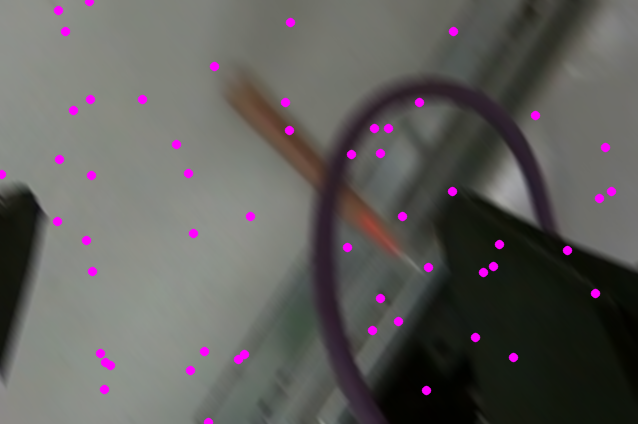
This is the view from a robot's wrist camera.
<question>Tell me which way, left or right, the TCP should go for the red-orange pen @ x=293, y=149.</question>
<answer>right</answer>
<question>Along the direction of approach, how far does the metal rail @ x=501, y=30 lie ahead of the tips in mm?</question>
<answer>around 140 mm</answer>
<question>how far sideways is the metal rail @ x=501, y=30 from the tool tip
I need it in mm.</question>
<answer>115 mm right</answer>
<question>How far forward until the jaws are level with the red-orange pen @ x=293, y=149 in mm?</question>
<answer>around 86 mm</answer>
